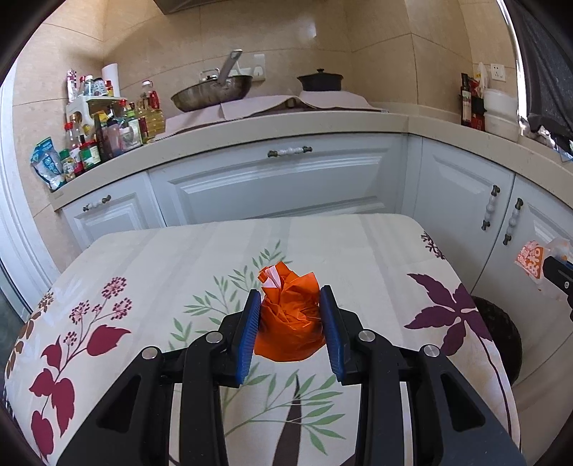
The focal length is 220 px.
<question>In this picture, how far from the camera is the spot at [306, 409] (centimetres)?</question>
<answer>About 13.3 centimetres.</answer>
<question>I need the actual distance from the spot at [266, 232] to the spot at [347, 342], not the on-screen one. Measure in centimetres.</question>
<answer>Close to 29.4 centimetres.</answer>
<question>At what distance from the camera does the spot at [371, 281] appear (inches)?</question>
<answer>I'd say 9.6 inches.</answer>
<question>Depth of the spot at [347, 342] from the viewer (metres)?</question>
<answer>It's 0.073 metres away.</answer>
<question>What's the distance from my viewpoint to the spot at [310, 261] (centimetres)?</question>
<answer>Roughly 28.6 centimetres from the viewpoint.</answer>
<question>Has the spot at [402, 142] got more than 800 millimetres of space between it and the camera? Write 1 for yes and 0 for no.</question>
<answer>0</answer>
